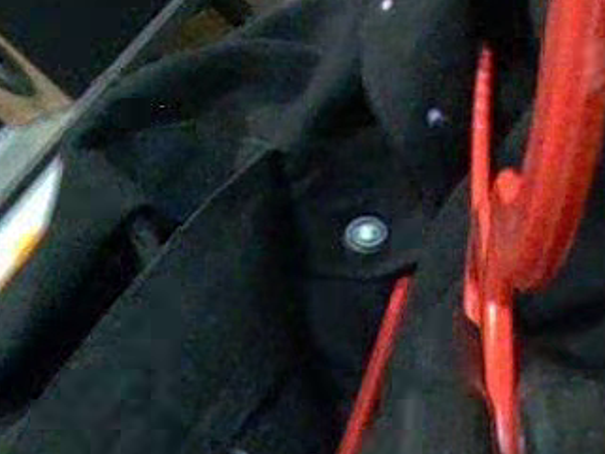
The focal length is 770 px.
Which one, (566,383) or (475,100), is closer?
(566,383)

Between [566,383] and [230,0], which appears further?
[230,0]

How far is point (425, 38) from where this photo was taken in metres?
0.129

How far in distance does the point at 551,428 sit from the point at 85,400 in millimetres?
91

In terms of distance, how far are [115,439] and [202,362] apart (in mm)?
19

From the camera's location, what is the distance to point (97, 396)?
13.1 centimetres

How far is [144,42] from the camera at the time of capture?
873 millimetres

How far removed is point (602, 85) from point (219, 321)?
102 mm

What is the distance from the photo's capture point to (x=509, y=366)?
69mm

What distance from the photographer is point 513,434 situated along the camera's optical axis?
6.4cm

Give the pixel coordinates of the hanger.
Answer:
(573, 70)

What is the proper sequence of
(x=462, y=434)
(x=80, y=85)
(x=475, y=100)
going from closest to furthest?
1. (x=462, y=434)
2. (x=475, y=100)
3. (x=80, y=85)

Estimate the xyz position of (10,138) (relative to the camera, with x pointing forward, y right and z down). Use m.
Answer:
(0.975, -0.339, -0.102)

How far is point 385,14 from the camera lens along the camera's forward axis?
5.41 inches

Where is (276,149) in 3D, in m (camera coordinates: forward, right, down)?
(0.157, -0.005, -0.015)

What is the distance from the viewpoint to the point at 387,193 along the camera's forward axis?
15.8 cm

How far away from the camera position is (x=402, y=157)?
13.2cm

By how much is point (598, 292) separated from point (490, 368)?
0.045m
